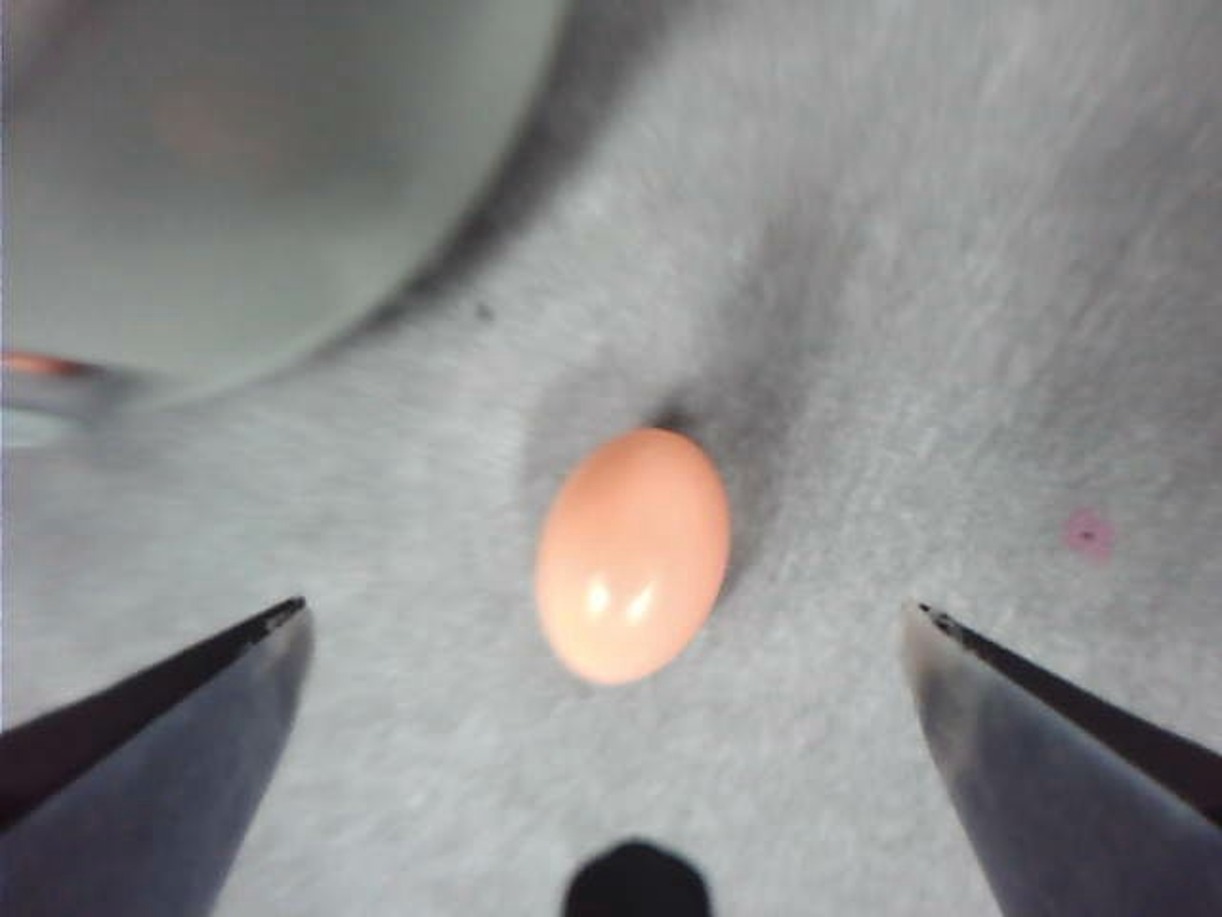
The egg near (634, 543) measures 4.2cm across.
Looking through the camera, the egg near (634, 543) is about 18.7cm away.
